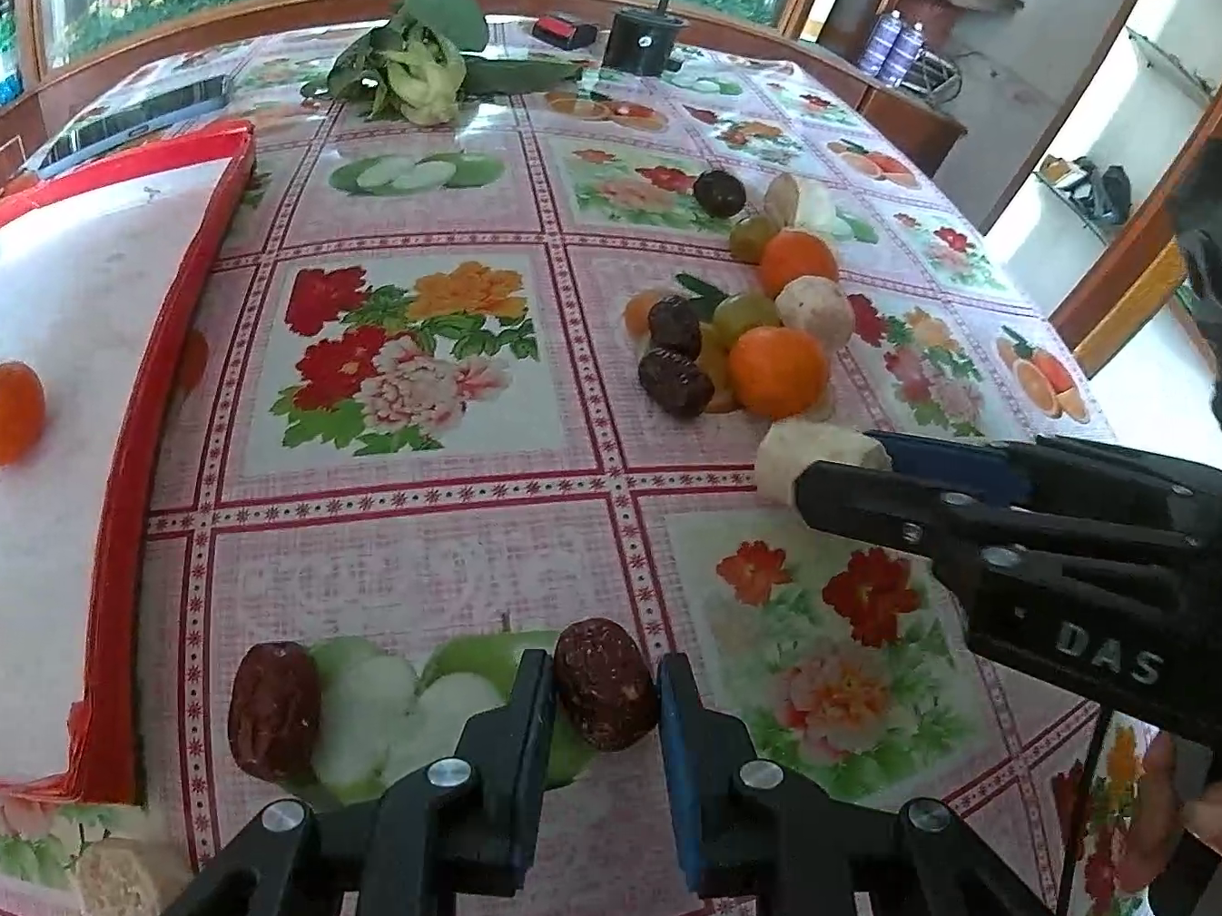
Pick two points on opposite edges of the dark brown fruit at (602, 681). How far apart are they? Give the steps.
Actual size ≈ 2.9 cm
Edge pixels: (574, 623), (633, 742)
Size in the image = √((633 - 574)² + (742 - 623)²) = 133 px
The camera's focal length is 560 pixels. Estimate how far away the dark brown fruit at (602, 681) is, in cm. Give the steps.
Distance = focal length × actual size / size in the image = 560 × 2.9 / 133 = 12.2 cm
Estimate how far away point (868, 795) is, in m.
0.131
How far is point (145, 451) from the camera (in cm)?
11.6
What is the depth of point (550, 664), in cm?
11.2
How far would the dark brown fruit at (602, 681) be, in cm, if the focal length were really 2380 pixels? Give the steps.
Distance = focal length × actual size / size in the image = 2380 × 2.9 / 133 = 51.9 cm
